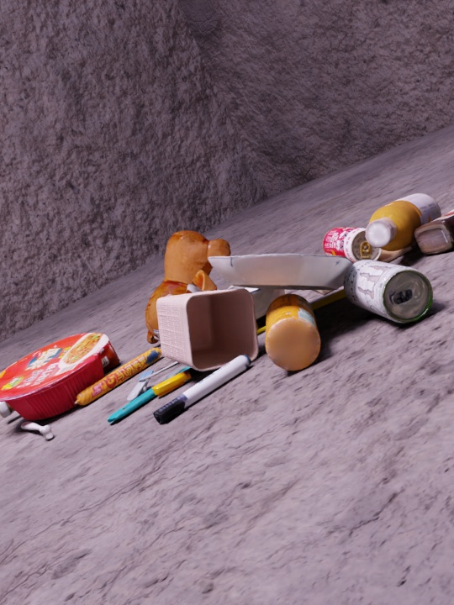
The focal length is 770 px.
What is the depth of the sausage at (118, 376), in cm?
115.5
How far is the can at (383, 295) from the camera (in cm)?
84.5
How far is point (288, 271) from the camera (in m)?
0.933
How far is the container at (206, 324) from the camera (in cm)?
95.2
